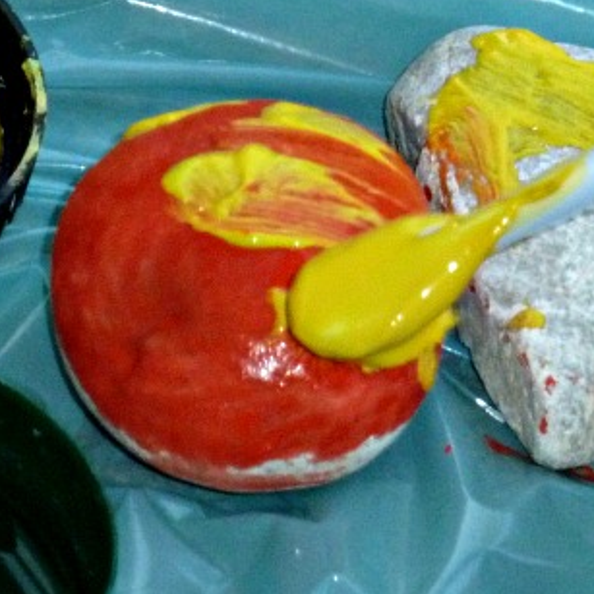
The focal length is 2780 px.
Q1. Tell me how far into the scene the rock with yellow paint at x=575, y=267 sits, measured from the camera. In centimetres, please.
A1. 44.3 cm

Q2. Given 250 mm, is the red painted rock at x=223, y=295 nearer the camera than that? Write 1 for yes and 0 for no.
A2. 0

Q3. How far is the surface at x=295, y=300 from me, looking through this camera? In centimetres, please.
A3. 40.5 cm

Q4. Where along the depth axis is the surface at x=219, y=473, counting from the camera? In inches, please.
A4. 16.4 in

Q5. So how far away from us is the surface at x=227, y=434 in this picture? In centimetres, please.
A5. 41.2 cm

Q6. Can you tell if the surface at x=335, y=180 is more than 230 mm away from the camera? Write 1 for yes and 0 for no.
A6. 1

